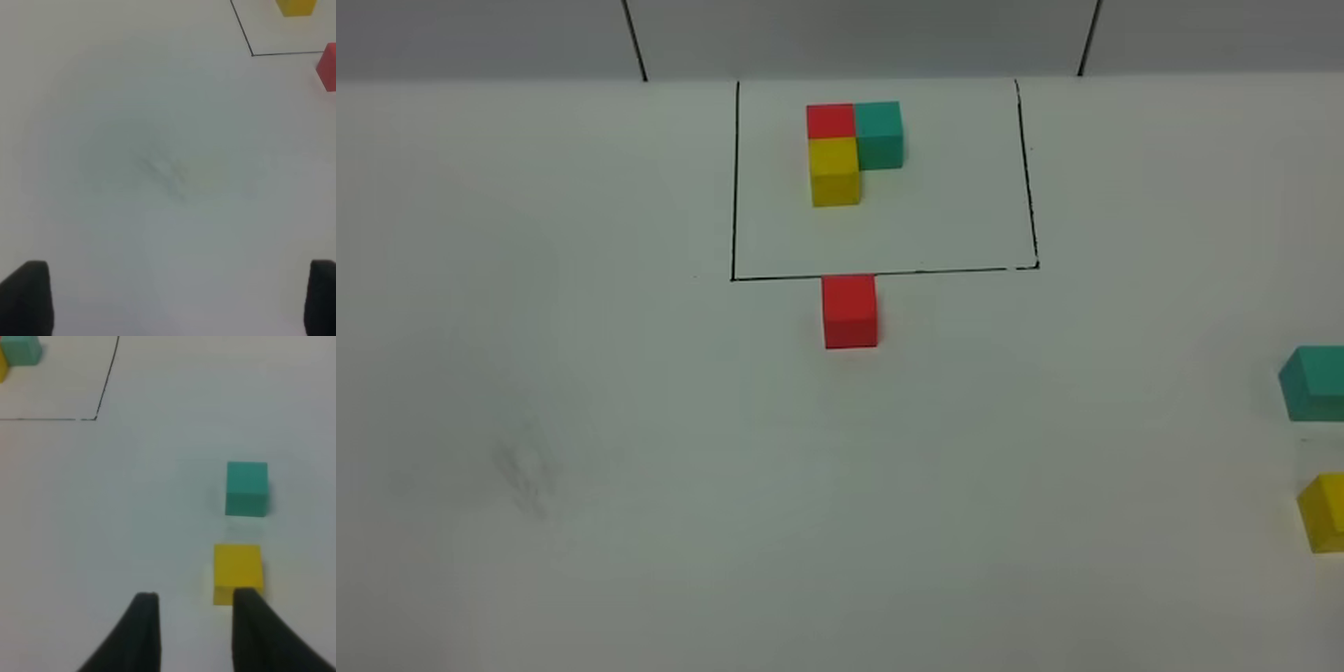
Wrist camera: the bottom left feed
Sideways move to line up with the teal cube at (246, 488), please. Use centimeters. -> 7.2 centimeters to the right.
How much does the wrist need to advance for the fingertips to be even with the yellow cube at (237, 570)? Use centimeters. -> 21.1 centimeters.
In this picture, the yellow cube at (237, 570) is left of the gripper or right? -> Right.
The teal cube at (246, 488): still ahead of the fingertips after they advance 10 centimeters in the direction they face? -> Yes.
